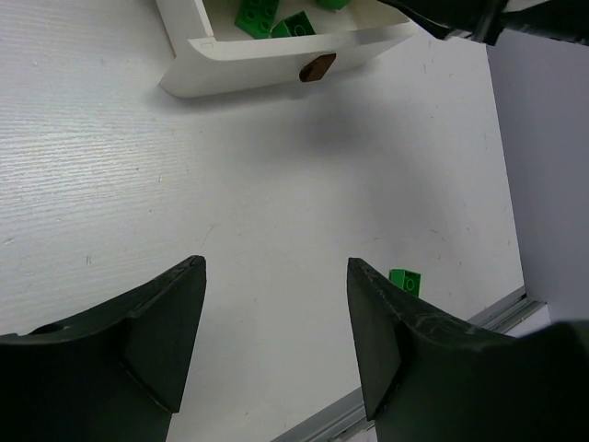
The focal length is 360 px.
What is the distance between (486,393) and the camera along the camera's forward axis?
0.051m

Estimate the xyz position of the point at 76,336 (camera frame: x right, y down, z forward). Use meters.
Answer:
(-0.039, 0.021, 0.067)

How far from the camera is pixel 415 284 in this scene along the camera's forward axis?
0.435 m

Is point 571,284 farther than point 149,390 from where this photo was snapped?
Yes

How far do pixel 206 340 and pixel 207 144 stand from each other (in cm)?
17.0

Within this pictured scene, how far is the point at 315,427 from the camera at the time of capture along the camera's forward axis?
36.6 centimetres

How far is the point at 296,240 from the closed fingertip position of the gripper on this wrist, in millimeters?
217

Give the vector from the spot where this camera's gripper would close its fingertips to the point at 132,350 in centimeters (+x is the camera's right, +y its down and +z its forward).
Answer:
(-2.9, 1.1, -6.9)

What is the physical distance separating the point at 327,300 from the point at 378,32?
0.887 feet

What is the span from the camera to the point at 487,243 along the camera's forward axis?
56.9cm

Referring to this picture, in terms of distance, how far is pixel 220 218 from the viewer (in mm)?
322

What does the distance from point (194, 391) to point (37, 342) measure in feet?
0.899

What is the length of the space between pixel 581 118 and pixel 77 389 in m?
0.749

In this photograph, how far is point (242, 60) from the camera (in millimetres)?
262

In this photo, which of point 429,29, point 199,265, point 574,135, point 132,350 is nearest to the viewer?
point 132,350

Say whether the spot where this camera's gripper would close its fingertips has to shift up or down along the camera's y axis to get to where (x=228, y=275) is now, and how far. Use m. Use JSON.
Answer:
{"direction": "down", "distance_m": 0.029}

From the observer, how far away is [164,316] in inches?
3.97

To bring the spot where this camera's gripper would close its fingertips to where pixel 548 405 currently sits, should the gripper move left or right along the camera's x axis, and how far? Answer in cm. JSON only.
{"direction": "right", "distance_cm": 3.4}

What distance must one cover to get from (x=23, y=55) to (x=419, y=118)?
43.7cm

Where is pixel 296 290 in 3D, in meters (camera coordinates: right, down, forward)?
(0.009, 0.066, 0.363)

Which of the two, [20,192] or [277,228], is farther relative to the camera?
[277,228]

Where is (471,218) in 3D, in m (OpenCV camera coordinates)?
(0.281, -0.009, 0.549)

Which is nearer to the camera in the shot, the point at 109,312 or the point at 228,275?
the point at 109,312

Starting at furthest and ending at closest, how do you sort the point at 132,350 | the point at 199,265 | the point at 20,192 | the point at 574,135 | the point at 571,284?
the point at 571,284 > the point at 574,135 > the point at 20,192 > the point at 199,265 > the point at 132,350

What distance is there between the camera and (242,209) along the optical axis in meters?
0.334

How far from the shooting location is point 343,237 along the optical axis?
401 millimetres

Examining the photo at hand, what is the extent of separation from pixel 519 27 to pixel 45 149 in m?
0.334
